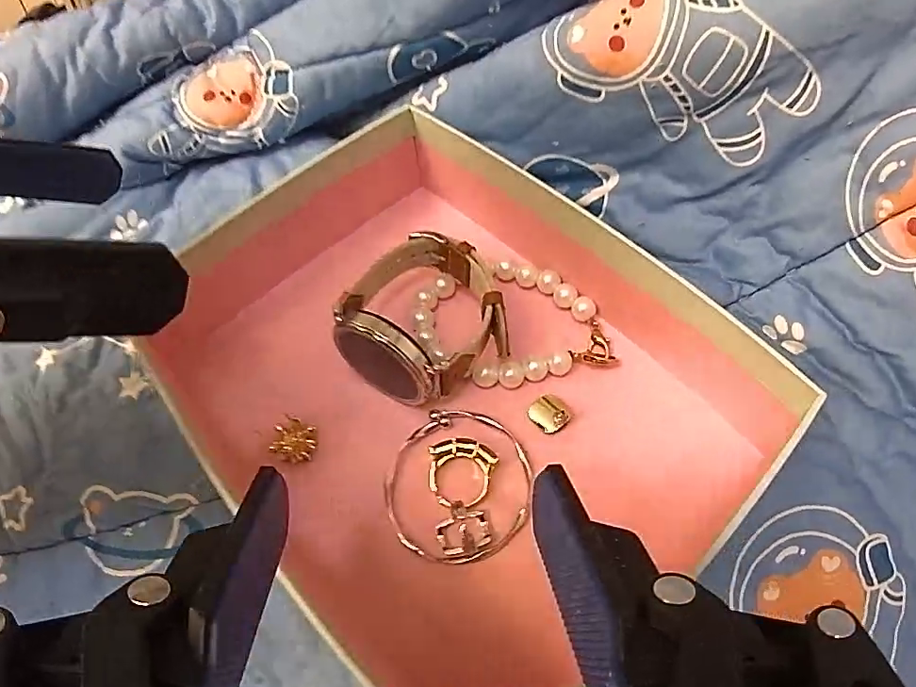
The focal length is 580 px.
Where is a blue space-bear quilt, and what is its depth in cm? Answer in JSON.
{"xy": [845, 61], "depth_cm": 15.0}
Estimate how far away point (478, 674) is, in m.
0.158
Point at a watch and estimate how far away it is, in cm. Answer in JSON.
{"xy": [374, 346], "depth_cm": 19.0}
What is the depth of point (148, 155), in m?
0.274
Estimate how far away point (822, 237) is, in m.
0.190
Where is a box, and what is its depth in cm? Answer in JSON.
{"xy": [678, 435], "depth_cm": 19.0}
